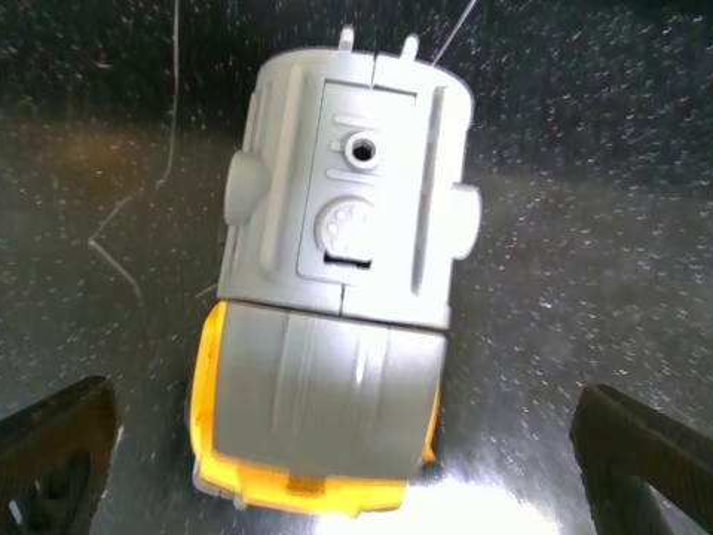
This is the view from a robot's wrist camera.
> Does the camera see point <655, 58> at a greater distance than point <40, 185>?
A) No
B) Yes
B)
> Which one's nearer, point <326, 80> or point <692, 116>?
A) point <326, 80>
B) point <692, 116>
A)
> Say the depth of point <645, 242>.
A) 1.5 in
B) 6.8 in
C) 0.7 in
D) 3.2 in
B)
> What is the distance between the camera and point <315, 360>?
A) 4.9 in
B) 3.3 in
B)
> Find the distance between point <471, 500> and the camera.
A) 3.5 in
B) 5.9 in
B)
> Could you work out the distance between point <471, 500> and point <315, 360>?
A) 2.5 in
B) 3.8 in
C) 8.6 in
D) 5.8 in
B)
